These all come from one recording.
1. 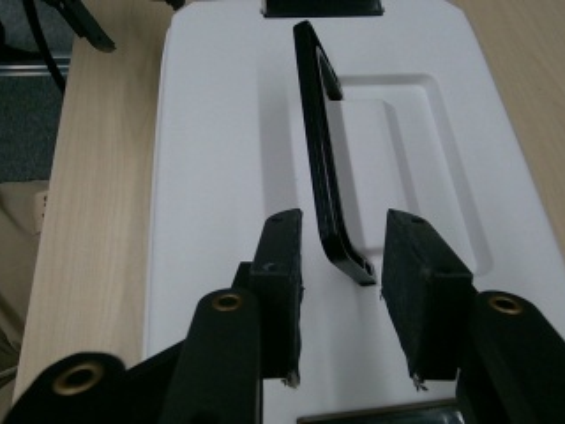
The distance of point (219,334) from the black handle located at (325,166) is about eight centimetres.
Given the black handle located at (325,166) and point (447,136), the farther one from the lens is point (447,136).
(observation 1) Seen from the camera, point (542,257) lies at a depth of sixteen centimetres.
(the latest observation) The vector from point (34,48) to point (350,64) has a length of one hundred thirty-nine centimetres.
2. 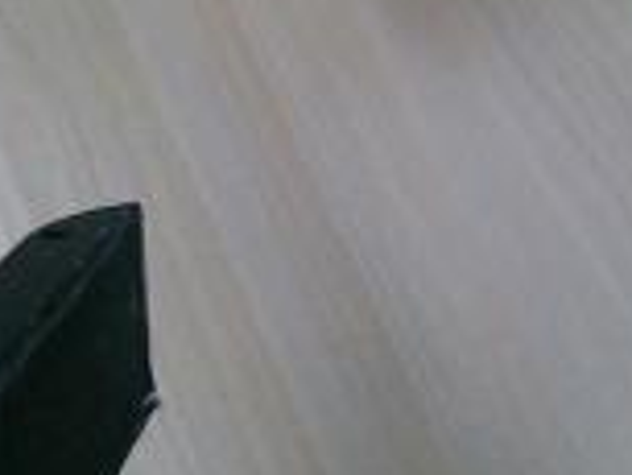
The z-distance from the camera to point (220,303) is twenty-two centimetres.
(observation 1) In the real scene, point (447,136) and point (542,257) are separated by seven centimetres, point to point.
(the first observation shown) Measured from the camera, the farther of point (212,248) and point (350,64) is point (350,64).
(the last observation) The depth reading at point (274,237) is twenty-three centimetres.
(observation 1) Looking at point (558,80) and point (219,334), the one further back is point (558,80).
